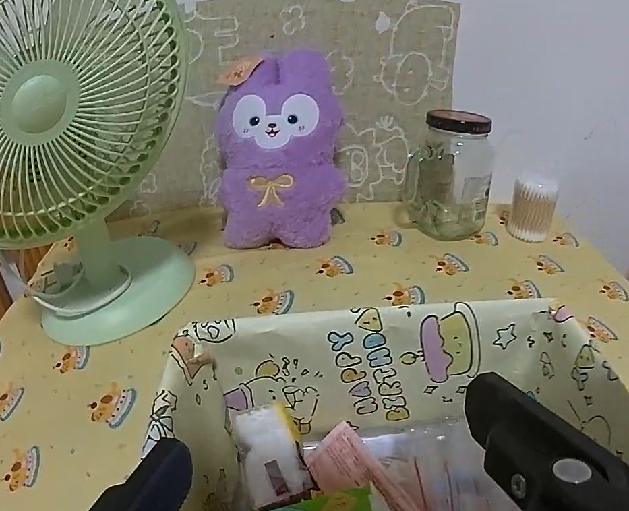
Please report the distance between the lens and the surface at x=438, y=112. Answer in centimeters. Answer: About 43.4 centimeters.
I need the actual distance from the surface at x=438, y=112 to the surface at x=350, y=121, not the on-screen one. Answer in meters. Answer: About 0.116 meters.
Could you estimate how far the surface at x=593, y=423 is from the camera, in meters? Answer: About 0.144 meters.
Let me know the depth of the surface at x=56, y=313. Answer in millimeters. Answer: About 341 millimeters.
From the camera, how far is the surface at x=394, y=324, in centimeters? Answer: About 18.9 centimeters.
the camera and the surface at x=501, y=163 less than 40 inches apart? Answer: Yes.
